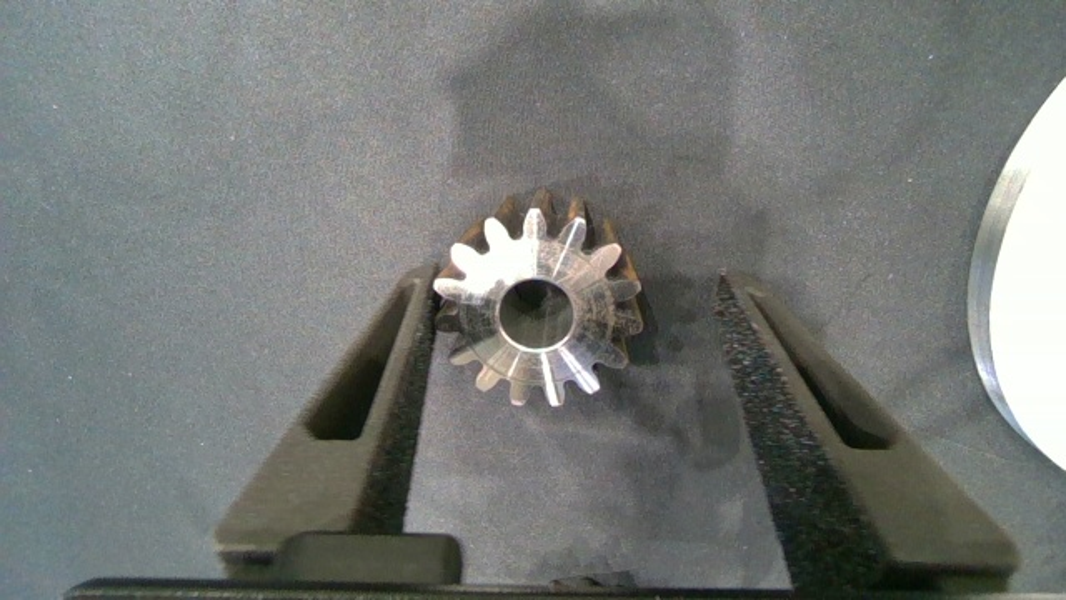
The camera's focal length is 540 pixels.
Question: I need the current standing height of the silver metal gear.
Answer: 0.026 m

